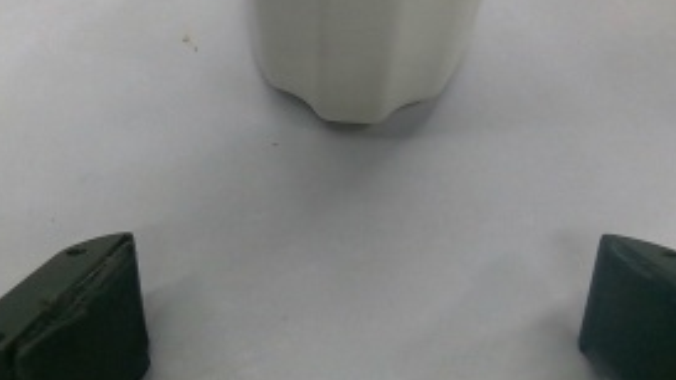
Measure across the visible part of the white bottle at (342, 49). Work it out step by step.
True size ≈ 4.4 cm
Endpoints: (255, 49), (462, 49)
Size in pixels = 462 - 255 = 207 px
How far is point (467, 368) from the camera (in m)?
0.10
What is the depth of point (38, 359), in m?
0.06
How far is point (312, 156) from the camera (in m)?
0.12
